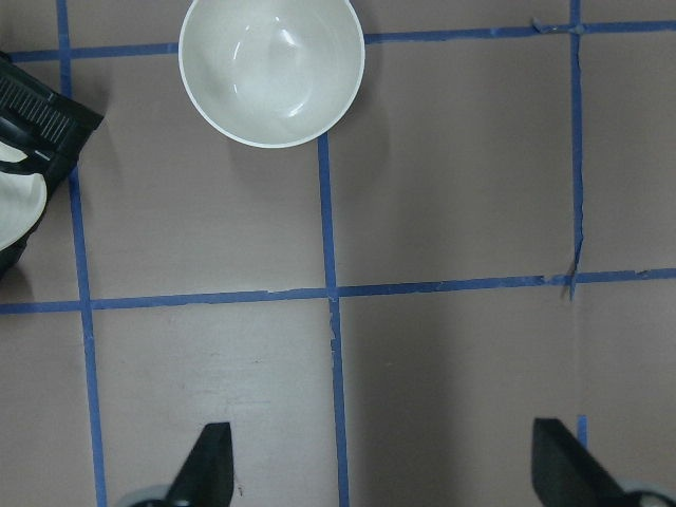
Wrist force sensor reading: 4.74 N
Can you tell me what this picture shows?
A view from above of a grey-brown surface marked into a grid with blue tape, with a white bowl at the top, a black object holding something white at the left, and dark gripper fingers at the bottom.
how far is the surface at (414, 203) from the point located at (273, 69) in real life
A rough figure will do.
18 cm.
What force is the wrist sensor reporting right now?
4.74 N
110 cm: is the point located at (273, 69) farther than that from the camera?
Nope.
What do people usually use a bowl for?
Holding food
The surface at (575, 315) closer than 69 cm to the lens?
Yep.
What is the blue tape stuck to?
The blue tape is on the flat grey-brown surface.
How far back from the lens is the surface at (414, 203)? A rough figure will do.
47 cm.
